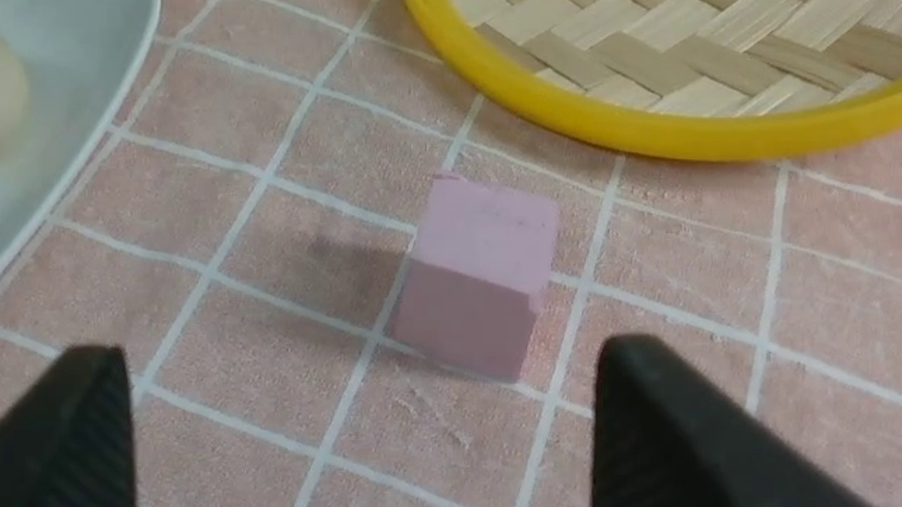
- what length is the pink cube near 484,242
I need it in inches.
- 1.9 inches, roughly.
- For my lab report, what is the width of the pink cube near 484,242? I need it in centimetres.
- About 3.3 centimetres across.
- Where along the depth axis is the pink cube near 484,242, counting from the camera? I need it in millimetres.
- Depth: 317 millimetres.
